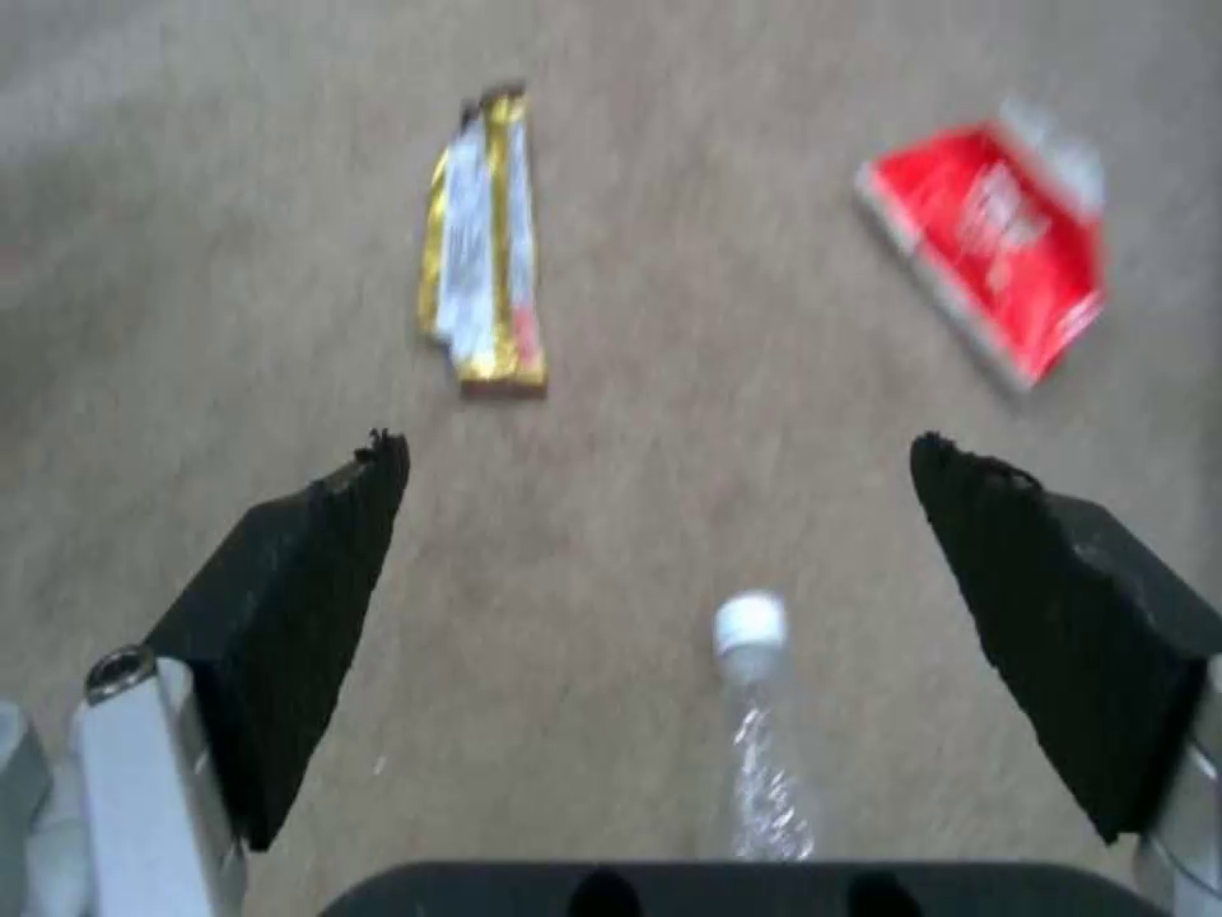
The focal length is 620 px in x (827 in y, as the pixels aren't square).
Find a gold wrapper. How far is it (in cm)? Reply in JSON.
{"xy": [484, 238], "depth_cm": 38.9}
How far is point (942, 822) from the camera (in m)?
0.27
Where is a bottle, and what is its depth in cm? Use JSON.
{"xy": [761, 734], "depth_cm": 28.2}
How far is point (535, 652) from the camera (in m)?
0.29
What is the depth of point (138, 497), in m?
0.31
